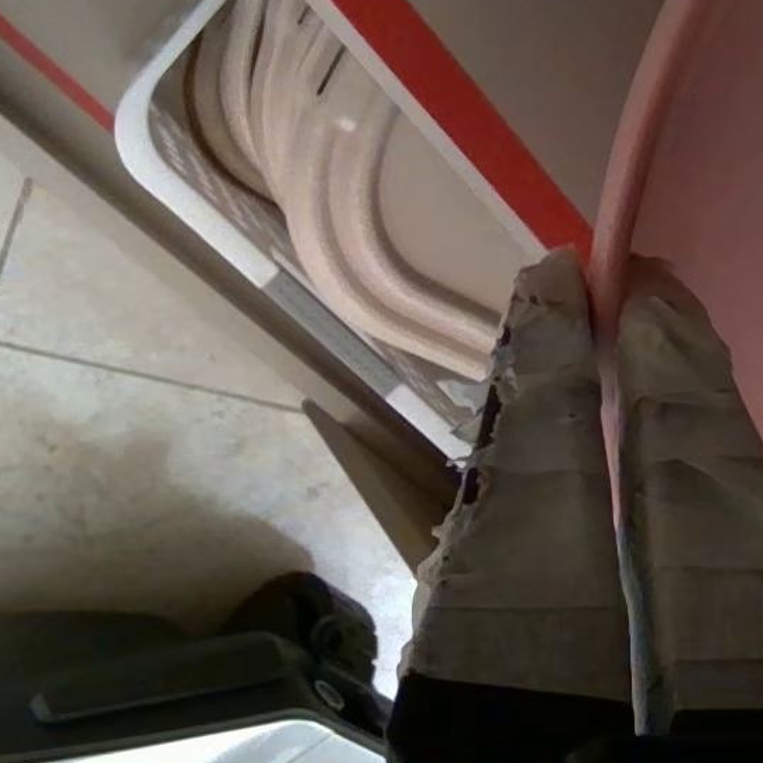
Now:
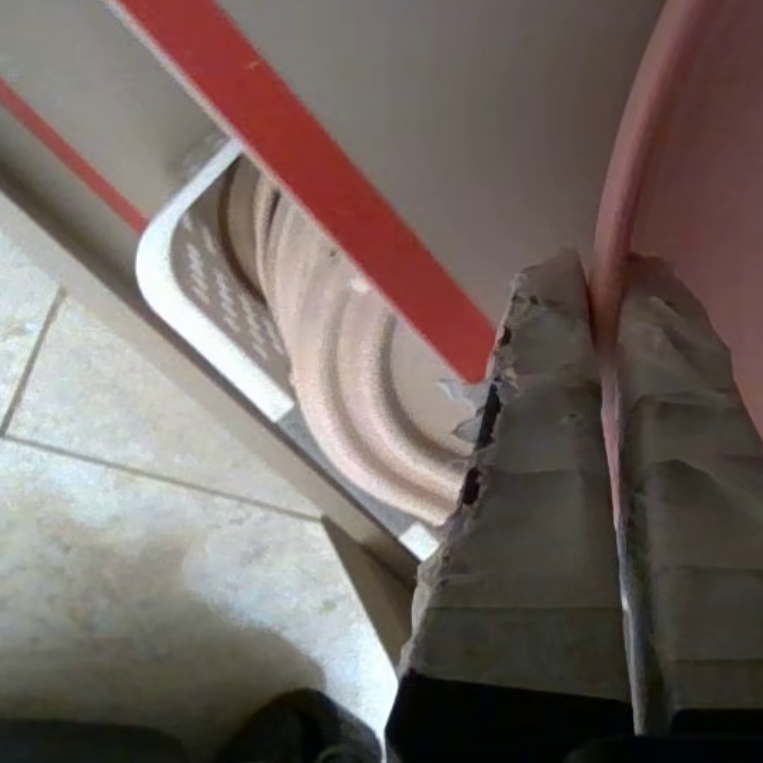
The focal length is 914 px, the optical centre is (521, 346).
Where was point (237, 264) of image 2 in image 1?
[206, 145]
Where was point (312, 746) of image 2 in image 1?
[307, 618]
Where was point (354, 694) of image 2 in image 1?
[344, 575]
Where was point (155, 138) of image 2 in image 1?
[109, 25]
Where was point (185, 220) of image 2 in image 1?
[154, 98]
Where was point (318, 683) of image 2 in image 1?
[308, 566]
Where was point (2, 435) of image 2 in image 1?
out of view
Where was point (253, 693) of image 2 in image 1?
[245, 578]
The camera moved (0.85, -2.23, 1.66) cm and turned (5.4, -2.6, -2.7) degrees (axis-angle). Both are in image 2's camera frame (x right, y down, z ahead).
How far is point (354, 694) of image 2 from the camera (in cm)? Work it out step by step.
Same point in image 1: (344, 575)
Lens distortion: small
With the camera's turn undone = (344, 575) rotated by (-5.4, 2.6, 2.7) degrees = (370, 659)
Shift in y = 659 − 694 = -35 px
Pixels from centre = 659 − 346 = 313 px
Depth = (focal length × move down − pixels from centre × move ahead) ÷ shift = (914 × (-2.23) − 313 × 1.66) ÷ (-35) = (-2038.22 − 519.58) ÷ (-35) = -2557.8 ÷ (-35) = 73.1 cm
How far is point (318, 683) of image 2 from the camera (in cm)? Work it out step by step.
Same point in image 1: (308, 566)
Lens distortion: small
With the camera's turn undone = (308, 566) rotated by (-5.4, 2.6, 2.7) degrees = (334, 647)
Shift in y = 647 − 683 = -36 px
Pixels from centre = 647 − 346 = 301 px
Depth = (focal length × move down − pixels from centre × move ahead) ÷ shift = (914 × (-2.23) − 301 × 1.66) ÷ (-36) = (-2038.22 − 499.66) ÷ (-36) = -2537.88 ÷ (-36) = 70.5 cm
